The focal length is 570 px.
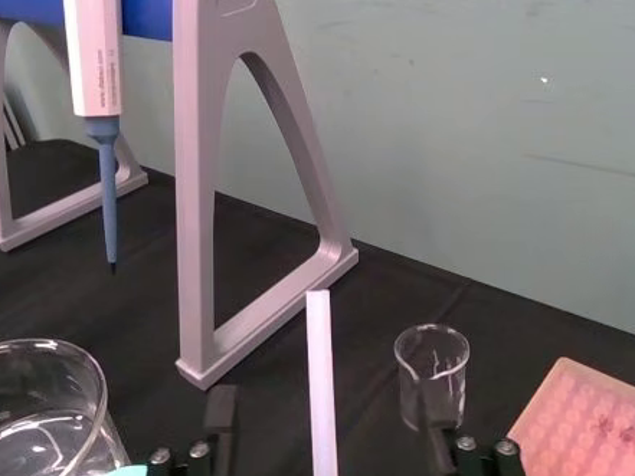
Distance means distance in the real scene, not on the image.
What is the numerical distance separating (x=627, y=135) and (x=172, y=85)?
0.736m

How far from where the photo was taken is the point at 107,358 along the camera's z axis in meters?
0.393

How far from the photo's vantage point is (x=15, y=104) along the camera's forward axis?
61.18 inches

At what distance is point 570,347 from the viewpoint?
364 mm

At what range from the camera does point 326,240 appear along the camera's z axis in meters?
0.445

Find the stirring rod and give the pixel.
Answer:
[321, 404]

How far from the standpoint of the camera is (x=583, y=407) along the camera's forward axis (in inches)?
10.45

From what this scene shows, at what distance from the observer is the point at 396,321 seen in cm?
40.1

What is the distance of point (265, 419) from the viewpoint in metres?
0.343

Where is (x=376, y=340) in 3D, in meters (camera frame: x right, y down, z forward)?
(0.039, 0.068, 0.389)

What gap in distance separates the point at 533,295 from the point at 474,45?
32.8 centimetres

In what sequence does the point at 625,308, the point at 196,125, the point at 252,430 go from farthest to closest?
the point at 625,308 → the point at 252,430 → the point at 196,125

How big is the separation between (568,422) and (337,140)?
598mm

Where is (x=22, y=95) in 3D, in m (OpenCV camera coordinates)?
(-0.813, -0.392, 1.503)

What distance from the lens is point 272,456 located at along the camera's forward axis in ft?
1.059

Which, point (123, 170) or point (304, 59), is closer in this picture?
point (123, 170)

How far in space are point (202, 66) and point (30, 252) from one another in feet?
1.073

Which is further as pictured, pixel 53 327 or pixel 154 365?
pixel 53 327
